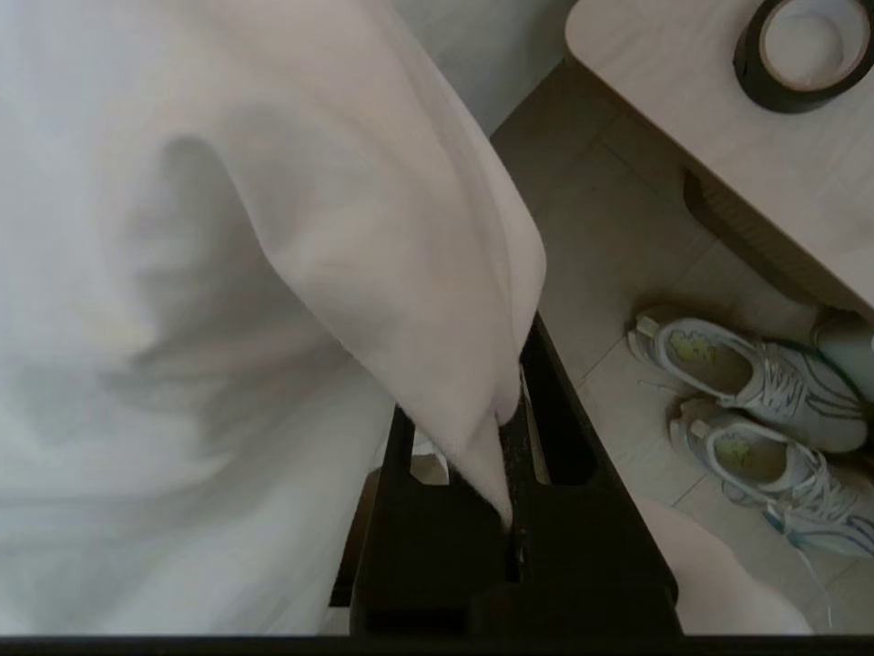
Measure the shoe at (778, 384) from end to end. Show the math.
True size: about 35.0 cm
Edges: (637, 317), (866, 426)
Size in pixels = sqrt((866 - 637)^2 + (426 - 317)^2) = 254 px
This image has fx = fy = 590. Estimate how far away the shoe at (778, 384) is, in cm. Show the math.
Distance from the camera = focal length * true size / size in pixels = 590 * 35.0 / 254 = 81.3 cm
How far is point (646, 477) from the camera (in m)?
0.885
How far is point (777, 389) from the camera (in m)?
0.791
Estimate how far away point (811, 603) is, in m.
0.875
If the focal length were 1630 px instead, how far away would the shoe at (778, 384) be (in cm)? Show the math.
Distance from the camera = focal length * true size / size in pixels = 1630 * 35.0 / 254 = 224.6 cm
